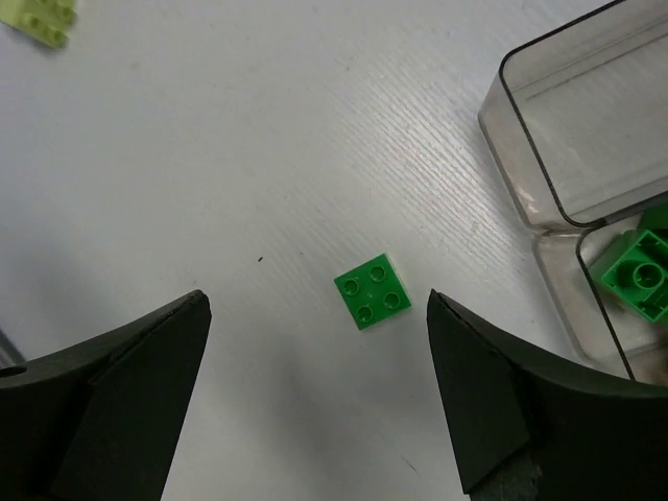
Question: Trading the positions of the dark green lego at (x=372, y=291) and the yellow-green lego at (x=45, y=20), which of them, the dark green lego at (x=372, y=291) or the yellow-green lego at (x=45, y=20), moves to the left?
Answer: The dark green lego.

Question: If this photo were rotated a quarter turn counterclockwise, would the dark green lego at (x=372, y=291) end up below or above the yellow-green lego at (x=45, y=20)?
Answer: Above.

